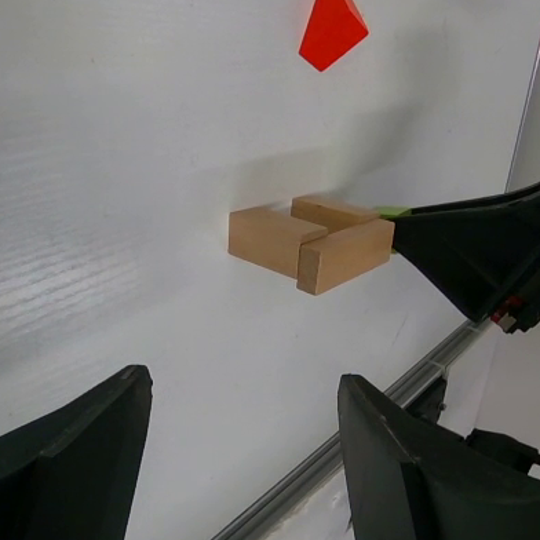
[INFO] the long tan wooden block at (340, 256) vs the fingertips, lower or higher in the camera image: higher
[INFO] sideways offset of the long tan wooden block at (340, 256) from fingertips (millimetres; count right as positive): 45
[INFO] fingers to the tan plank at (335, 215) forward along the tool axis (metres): 0.17
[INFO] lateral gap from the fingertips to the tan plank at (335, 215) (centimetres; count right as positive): 5
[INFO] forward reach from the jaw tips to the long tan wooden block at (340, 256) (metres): 0.12
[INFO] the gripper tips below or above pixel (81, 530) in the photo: above
